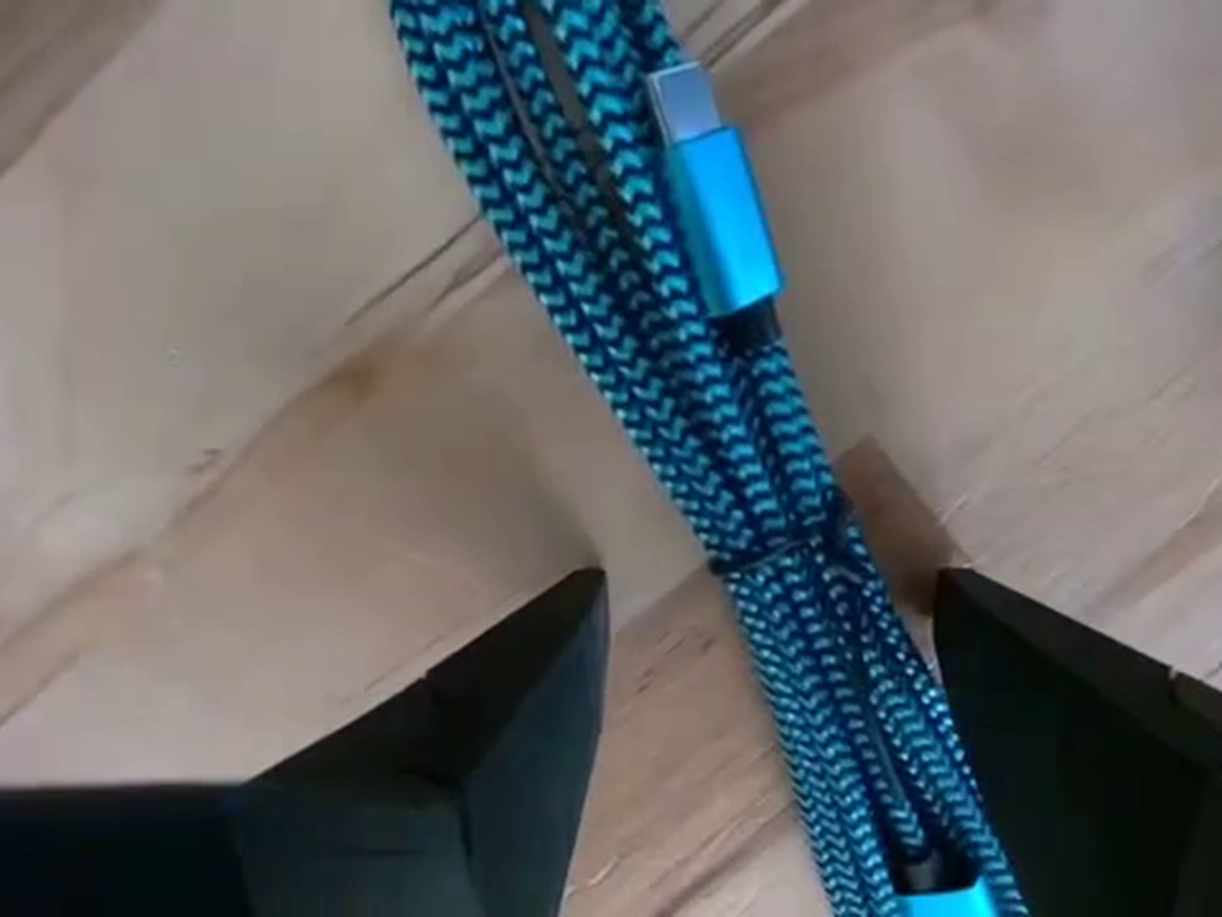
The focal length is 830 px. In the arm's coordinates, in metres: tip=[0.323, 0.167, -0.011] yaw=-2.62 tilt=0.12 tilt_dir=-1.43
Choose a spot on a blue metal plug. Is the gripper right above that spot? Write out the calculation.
Blue metal plug: at (716, 217)
Going straight down, the gripper lands at: (786, 599)
Offset right in the image ≈ -0.010 m
Offset up in the image ≈ 0.049 m
Image right, in the arm's axes = (cos(yaw), sin(yaw)) = (cos(-2.62), sin(-2.62)) = (-0.867, -0.498)
Image up, in the arm's axes = (-sin(yaw), cos(yaw)) = (0.498, -0.867)
Move = offset right · image right + offset up · image up = -0.010 · (-0.867, -0.498) + 0.049 · (0.498, -0.867) = (0.033, -0.038) m
Goal = tip + move = (0.323, 0.167) + (0.033, -0.038) = (0.356, 0.129) m
Length of the move = √(0.033² + (-0.038)²) = 0.050 m
Lined up (within 0.02 m)? 0.050 ≥ 0.02, so no
